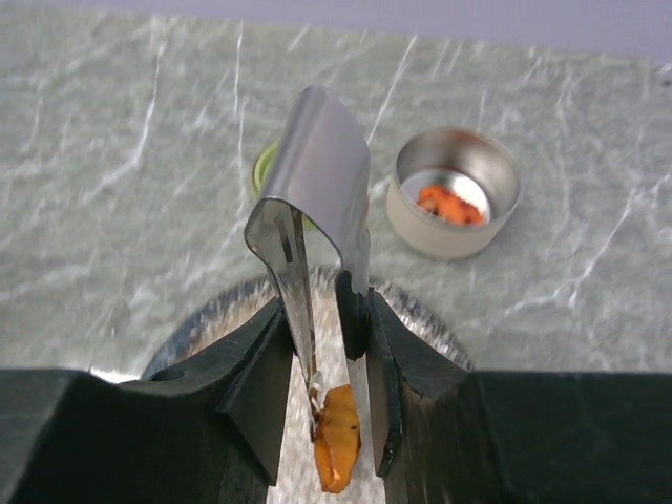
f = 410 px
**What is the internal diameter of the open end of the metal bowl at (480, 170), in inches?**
4.3

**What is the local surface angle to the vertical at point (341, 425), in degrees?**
84

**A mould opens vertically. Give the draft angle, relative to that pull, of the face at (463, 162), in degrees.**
10

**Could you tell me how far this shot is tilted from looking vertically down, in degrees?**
28

